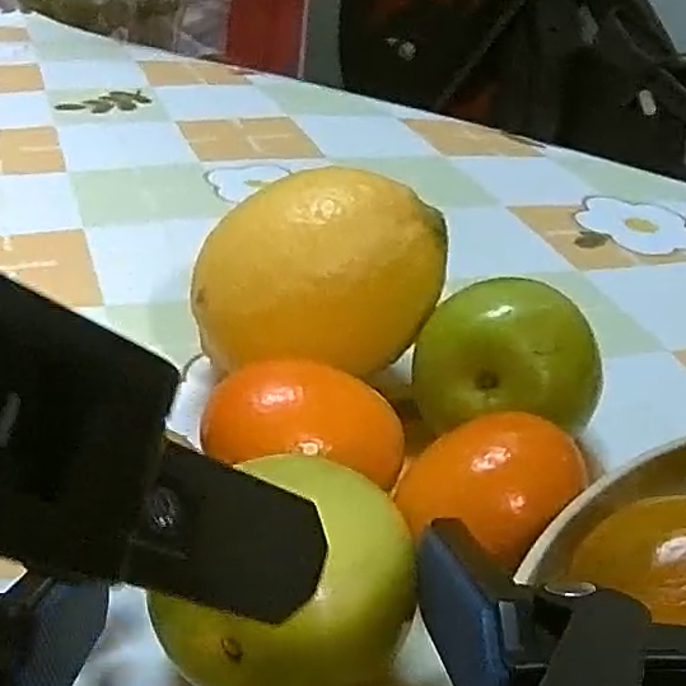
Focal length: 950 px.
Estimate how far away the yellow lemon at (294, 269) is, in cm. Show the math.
Actual size ≈ 6.1 cm
Endpoints: (195, 265), (445, 276)
Size in the image = sqrt((445 - 195)^2 + (276 - 265)^2) = 250 px
Distance = focal length * actual size / size in the image = 950 * 6.1 / 250 = 23.2 cm
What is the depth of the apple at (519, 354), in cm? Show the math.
Actual size ≈ 4.5 cm
Endpoints: (412, 356), (599, 354)
Size in the image = sqrt((599 - 412)^2 + (356 - 354)^2) = 187 px
Distance = focal length * actual size / size in the image = 950 * 4.5 / 187 = 22.9 cm
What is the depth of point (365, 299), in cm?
21.9
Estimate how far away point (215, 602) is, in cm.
11.7
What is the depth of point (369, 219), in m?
0.223
